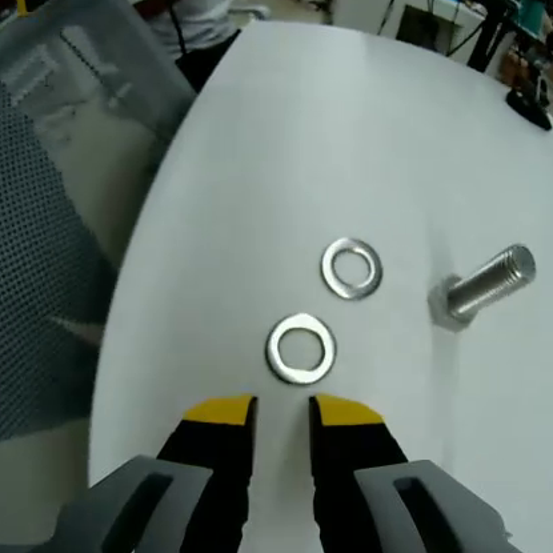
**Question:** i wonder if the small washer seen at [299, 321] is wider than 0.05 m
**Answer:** Nope.

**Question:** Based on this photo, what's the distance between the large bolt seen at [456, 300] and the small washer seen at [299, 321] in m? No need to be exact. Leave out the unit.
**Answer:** 0.09

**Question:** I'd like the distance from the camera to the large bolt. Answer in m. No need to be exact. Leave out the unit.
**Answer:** 0.13

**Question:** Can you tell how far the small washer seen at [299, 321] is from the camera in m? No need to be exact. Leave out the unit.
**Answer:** 0.14

